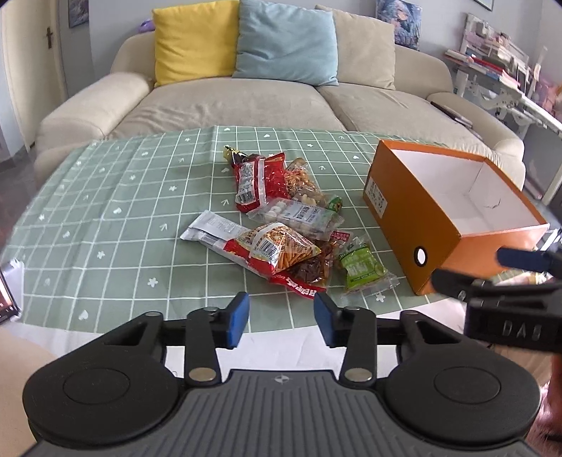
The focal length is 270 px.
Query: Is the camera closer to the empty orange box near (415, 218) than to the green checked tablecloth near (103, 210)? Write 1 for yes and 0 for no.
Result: 1
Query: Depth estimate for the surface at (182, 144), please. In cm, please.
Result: roughly 56.0cm
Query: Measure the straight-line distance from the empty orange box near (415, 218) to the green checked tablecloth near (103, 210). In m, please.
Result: roughly 0.490m
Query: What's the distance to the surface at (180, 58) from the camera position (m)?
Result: roughly 0.924m
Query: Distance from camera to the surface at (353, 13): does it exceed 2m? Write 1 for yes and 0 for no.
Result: 0
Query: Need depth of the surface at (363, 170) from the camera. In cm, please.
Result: roughly 53.2cm
